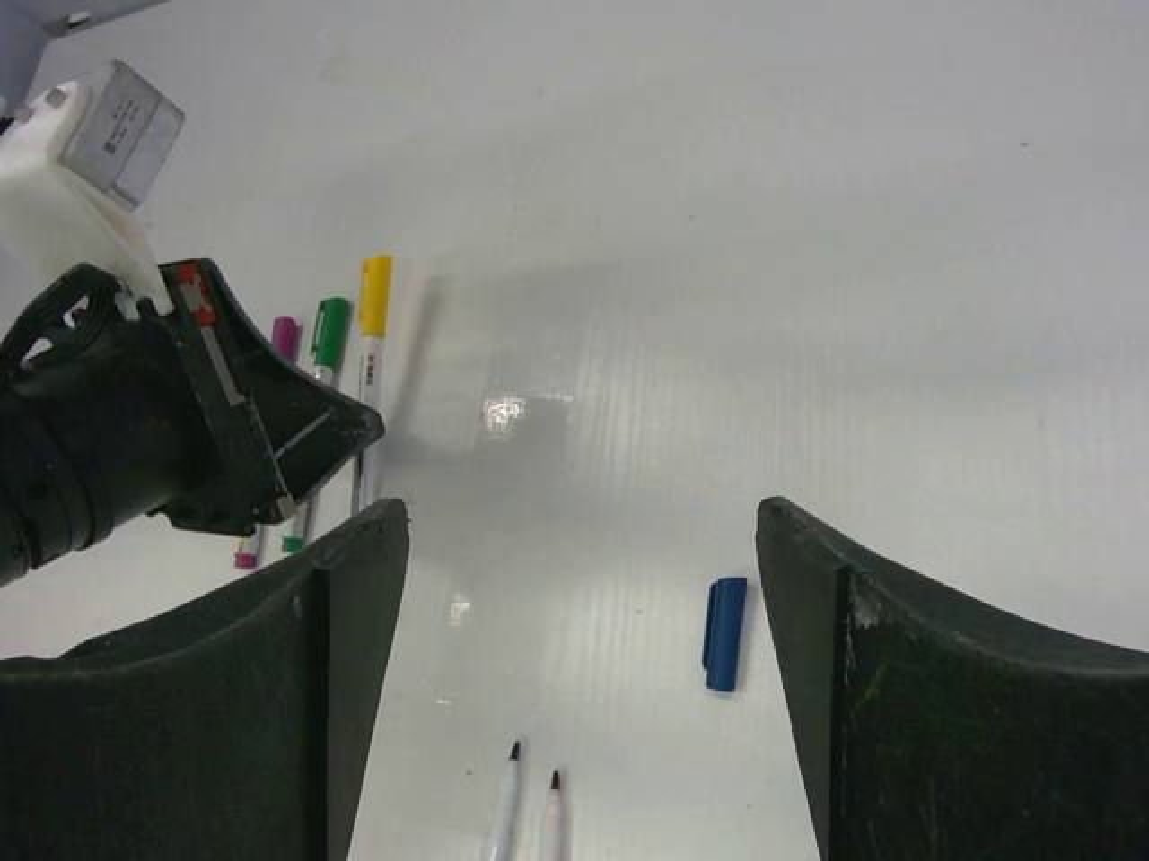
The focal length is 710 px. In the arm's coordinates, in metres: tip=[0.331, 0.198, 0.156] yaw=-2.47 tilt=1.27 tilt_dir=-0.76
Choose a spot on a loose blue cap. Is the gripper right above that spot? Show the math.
Loose blue cap: at (724, 632)
Where the gripper would land: (728, 591)
Gap right in the picture ≈ -0.003 m
Gap up in the picture ≈ -0.015 m
Picture right, in the arm's axes = (cos(yaw), sin(yaw)) = (cos(-2.47), sin(-2.47)) = (-0.783, -0.622)
Picture up, in the arm's axes = (-sin(yaw), cos(yaw)) = (0.622, -0.783)
Move = gap right * picture right + gap up * picture up = -0.003 * (-0.783, -0.622) + (-0.015) * (0.622, -0.783) = (-0.007, 0.014) m
Target = tip + move = (0.331, 0.198) + (-0.007, 0.014) = (0.324, 0.212) m
Distance to move = sqrt((-0.007)^2 + 0.014^2) = 0.016 m
Lined up (within 0.02 m)? 0.016 < 0.02, so yes
